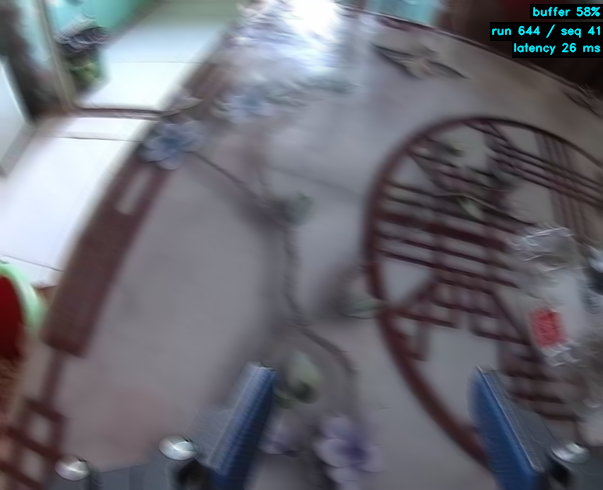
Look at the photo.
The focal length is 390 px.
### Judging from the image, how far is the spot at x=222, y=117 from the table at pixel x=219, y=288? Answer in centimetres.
approx 18.8 centimetres

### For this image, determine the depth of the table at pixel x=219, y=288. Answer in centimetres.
27.3 centimetres.

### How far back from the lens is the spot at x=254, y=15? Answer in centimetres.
It's about 50.1 centimetres away.

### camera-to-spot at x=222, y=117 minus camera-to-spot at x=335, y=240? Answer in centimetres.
7.1 centimetres.

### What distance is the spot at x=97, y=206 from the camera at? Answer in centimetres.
About 30.7 centimetres.

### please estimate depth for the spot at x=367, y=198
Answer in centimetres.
The depth is 32.5 centimetres.

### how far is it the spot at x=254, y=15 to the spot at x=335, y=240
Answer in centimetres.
40.7 centimetres

